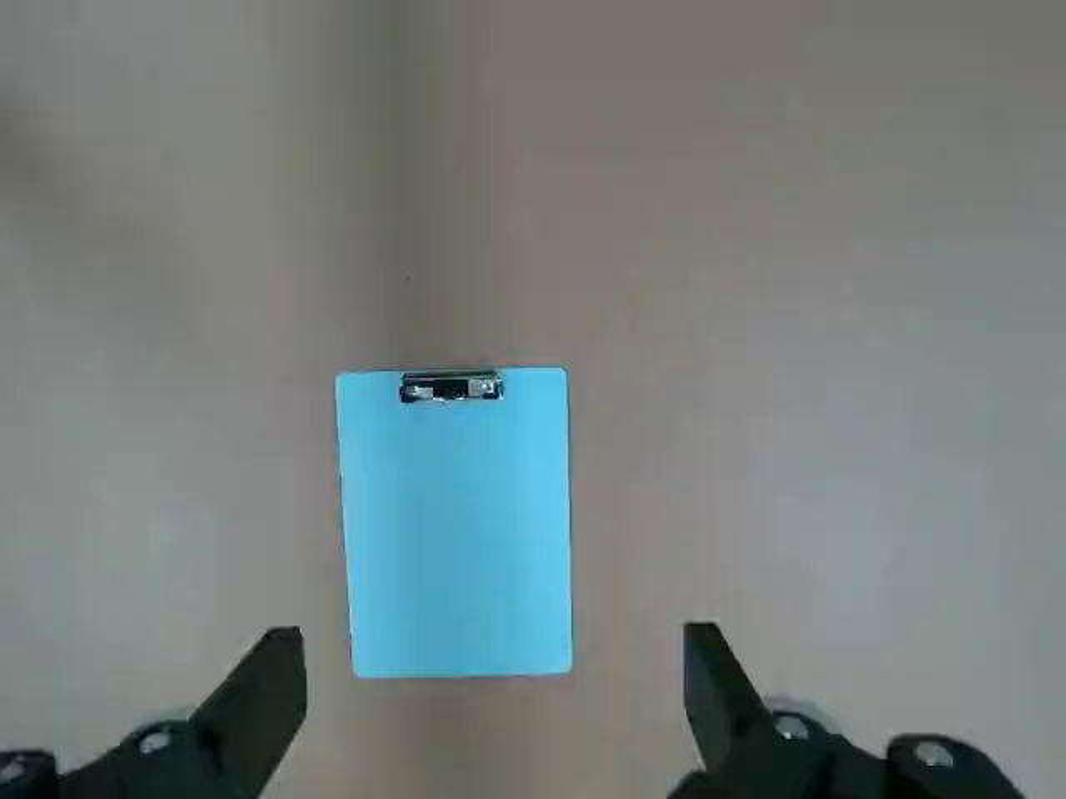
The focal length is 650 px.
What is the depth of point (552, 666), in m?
0.647
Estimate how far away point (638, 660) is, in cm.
64.6
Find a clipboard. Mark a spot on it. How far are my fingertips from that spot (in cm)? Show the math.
Where the fingertips would meet: pixel (499, 628), depth ~ 15.6 cm
Clipboard: pixel (453, 456), depth ~ 62.8 cm
Ahead = object depth - fingertip depth = 62.8 - 15.6 = 47.2 cm
Right of the fingertips ~ -7.0 cm
Down from the fingertips ~ -0.2 cm
Straight-line distance = sqrt(ahead**2 + right**2 + down**2) = sqrt(47.2**2 + (-7.0)**2 + (-0.2)**2) = 47.7 cm
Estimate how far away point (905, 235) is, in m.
0.603
